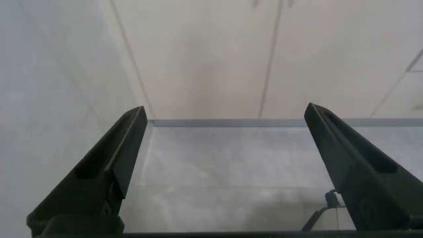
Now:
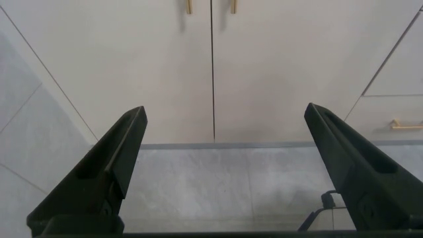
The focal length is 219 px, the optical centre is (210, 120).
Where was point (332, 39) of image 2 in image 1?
[380, 19]
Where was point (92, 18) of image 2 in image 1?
out of view
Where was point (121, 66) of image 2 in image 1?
[196, 42]
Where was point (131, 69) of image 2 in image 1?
[204, 45]
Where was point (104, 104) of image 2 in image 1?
[172, 79]
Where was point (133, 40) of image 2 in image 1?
[212, 18]
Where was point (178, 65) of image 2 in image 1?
[244, 41]
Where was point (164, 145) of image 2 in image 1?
[210, 123]
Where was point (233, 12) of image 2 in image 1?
out of view
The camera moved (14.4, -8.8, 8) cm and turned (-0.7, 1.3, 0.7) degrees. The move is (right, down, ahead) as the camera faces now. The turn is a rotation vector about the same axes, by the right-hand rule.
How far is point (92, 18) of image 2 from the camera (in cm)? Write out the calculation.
Same point in image 1: out of view, so can't triangulate
Depth ~ 39.5 cm
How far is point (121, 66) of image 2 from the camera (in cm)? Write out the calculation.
Same point in image 1: (196, 42)
Lens distortion: small
Without the rotation = (196, 42) rotated by (0.7, -1.3, -0.7) degrees = (190, 39)
Parallax in x = 190 - 121 = 69 px
Pixels from centre = 190 - 210 = -20 px
Depth = (focal length * move right - pixels from centre * move ahead) / parallax = (219 * 14.4 - (-20) * 8) / 69 = (3153.6 - (-160)) / 69 = 3313.6 / 69 = 48.0 cm
